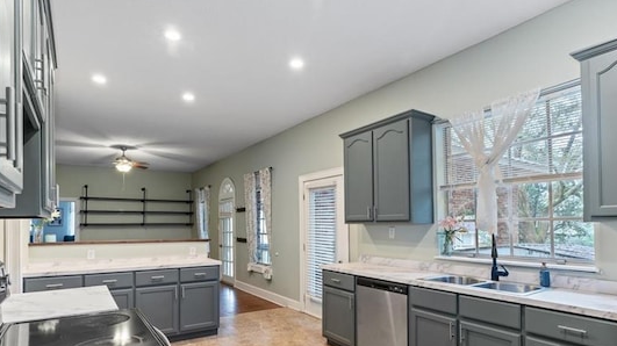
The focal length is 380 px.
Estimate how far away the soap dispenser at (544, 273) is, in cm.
276.0
